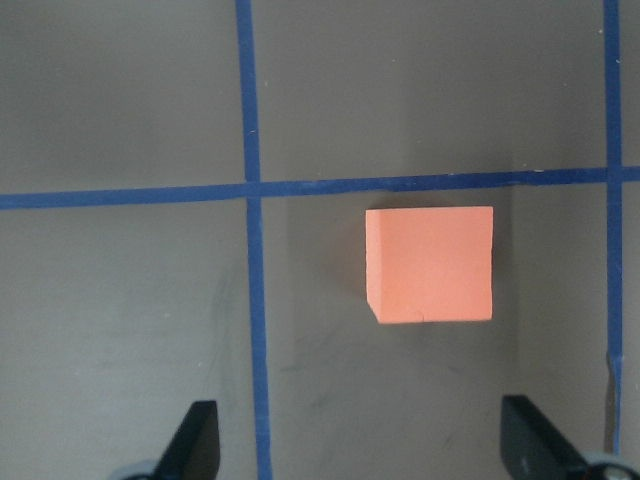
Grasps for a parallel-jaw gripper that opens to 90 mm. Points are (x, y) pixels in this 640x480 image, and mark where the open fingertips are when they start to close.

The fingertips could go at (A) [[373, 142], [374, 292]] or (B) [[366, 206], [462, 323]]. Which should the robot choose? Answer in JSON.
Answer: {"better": "B", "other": "finger_hits_object"}

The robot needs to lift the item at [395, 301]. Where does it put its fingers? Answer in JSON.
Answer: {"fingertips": [[425, 183], [431, 332]]}

